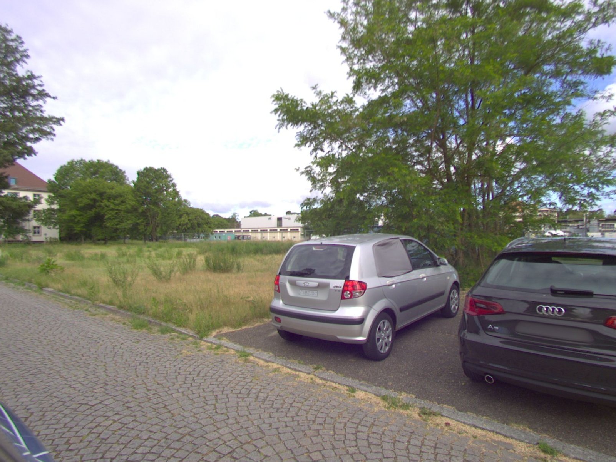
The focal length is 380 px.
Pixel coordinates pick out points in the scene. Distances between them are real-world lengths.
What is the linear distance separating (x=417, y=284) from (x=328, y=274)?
147 centimetres

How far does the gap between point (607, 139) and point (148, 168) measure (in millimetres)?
56234

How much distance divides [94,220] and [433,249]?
239 ft

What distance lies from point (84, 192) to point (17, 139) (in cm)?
1316

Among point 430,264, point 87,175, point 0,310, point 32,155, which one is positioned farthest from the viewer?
point 87,175

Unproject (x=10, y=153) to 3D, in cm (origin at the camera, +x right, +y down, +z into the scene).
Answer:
(-3838, -981, 5027)

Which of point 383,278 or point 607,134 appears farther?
point 607,134

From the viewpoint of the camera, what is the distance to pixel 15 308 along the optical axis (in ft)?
26.9

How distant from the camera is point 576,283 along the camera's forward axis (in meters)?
2.89

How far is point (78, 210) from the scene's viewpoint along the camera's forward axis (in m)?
64.7

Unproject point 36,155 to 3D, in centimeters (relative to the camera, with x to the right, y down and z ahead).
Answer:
(-3702, -1004, 5306)

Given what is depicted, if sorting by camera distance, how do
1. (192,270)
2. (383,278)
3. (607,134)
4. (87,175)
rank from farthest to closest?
(87,175) > (192,270) > (607,134) > (383,278)

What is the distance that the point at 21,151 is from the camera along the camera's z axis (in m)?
50.9

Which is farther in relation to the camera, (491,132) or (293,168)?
(293,168)

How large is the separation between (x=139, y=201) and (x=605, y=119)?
58.7 m

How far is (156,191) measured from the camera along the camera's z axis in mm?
56618

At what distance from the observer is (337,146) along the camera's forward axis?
949 centimetres

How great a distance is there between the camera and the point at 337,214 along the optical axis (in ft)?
33.4

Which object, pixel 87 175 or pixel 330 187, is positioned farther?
pixel 87 175

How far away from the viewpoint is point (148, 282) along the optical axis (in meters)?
12.5

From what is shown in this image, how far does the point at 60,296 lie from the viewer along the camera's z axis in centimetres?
1042

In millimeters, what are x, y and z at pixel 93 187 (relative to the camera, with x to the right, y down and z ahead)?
(-35020, -6928, 63459)

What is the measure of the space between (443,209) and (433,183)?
4.36 ft
